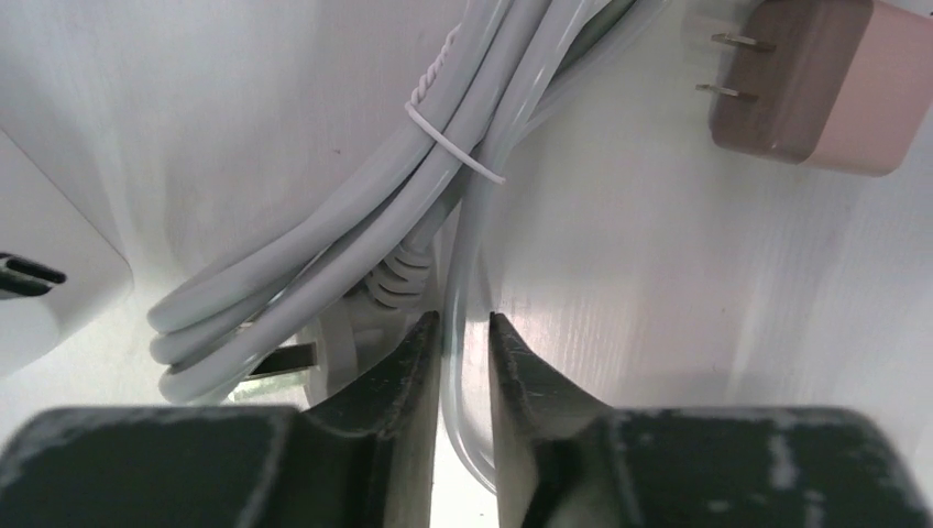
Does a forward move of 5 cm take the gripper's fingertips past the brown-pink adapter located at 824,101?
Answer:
yes
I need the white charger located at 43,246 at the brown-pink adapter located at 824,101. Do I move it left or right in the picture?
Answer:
right
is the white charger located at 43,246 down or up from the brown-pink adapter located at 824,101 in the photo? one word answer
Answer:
down
